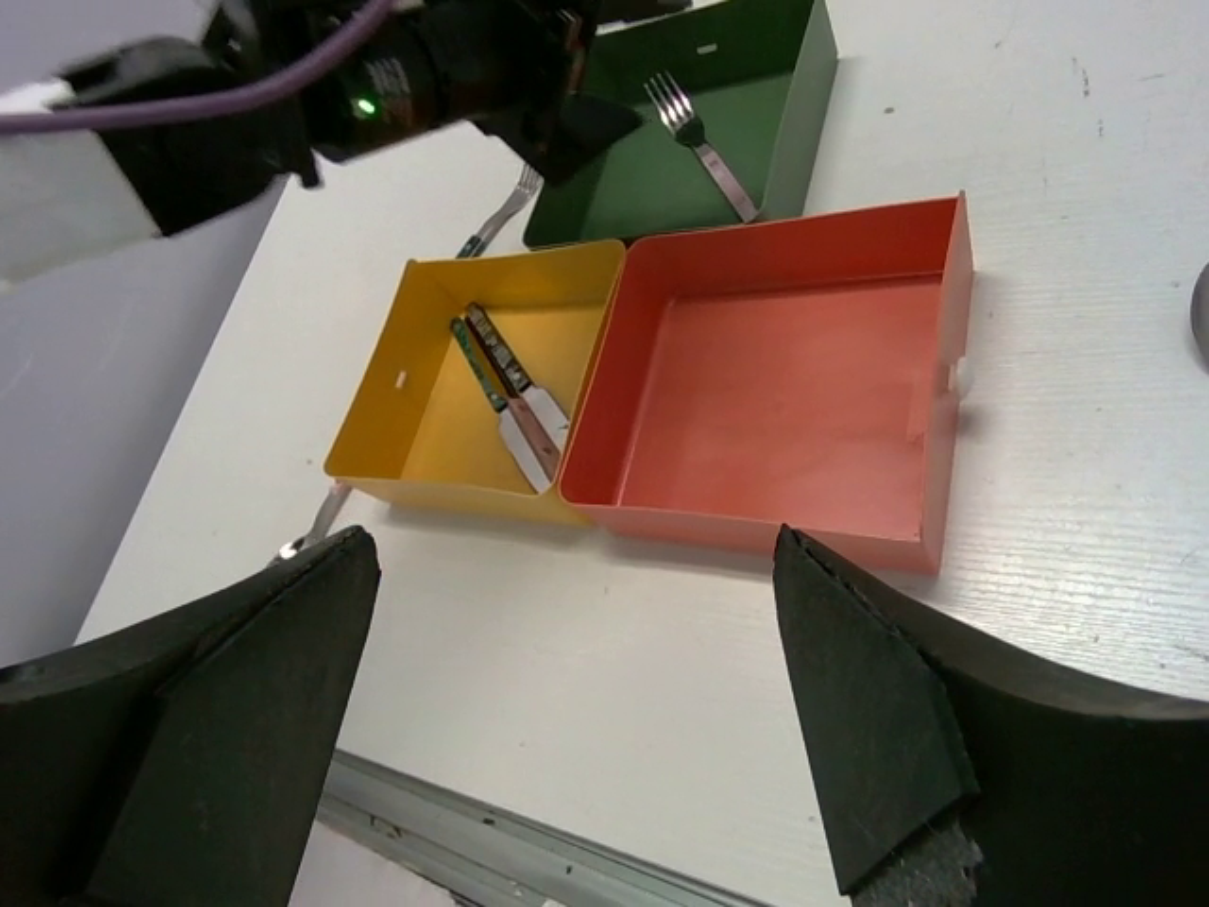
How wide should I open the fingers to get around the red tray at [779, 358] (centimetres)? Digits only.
20.0
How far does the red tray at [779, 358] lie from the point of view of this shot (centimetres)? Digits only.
45.3
